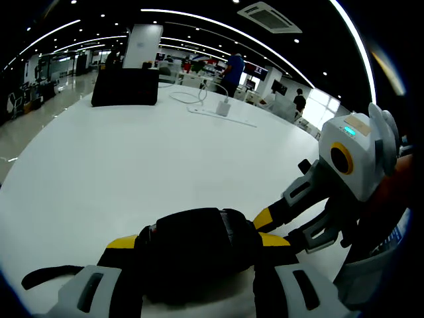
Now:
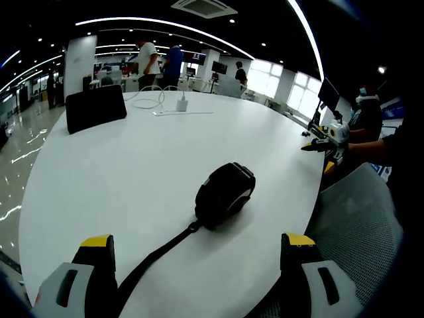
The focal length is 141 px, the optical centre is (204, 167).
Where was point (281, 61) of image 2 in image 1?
[339, 96]
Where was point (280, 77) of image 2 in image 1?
[335, 113]
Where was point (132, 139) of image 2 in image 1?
[145, 127]
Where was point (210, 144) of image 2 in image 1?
[234, 160]
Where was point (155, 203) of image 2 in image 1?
[115, 209]
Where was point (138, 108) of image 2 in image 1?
[174, 100]
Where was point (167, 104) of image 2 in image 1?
[207, 103]
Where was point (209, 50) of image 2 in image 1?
[271, 67]
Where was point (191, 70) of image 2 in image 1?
[251, 83]
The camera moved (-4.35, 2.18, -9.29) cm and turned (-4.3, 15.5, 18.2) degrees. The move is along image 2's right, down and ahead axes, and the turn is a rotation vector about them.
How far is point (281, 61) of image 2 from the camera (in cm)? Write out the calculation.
Match in image 1: (339, 96)
Lens distortion: too large to triangulate
Depth by eye: about 375.6 cm
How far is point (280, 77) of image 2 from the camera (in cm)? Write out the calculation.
Match in image 1: (335, 113)
Lens distortion: too large to triangulate
Depth by eye: about 413.4 cm
